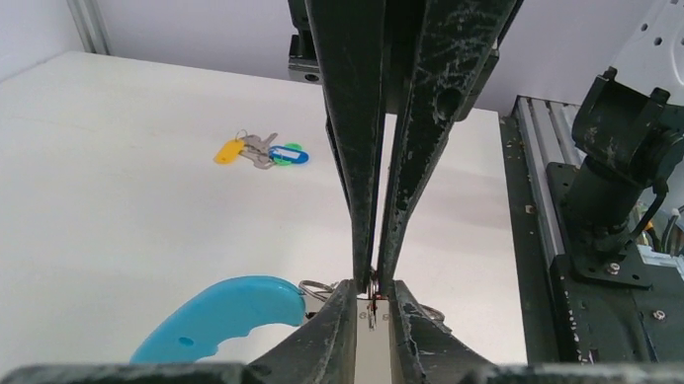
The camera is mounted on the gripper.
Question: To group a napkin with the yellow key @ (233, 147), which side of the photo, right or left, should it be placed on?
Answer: Left

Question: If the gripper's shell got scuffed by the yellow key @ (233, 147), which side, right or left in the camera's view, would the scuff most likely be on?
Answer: Left

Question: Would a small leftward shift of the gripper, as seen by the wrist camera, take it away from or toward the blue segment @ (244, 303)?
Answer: Toward

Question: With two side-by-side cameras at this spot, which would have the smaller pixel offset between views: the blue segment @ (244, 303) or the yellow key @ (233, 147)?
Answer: The yellow key

